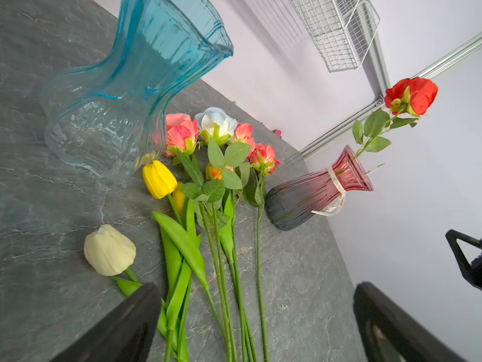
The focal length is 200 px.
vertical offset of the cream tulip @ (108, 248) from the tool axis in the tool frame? down by 4.8 cm
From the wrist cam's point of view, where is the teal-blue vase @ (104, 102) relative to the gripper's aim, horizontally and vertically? left by 13.0 cm, up by 6.3 cm
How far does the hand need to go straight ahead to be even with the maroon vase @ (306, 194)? 31.7 cm
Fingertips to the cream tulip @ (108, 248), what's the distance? 15.8 cm
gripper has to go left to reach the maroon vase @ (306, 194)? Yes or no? no
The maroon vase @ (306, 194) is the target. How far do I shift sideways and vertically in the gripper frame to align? right by 11.5 cm, down by 14.2 cm
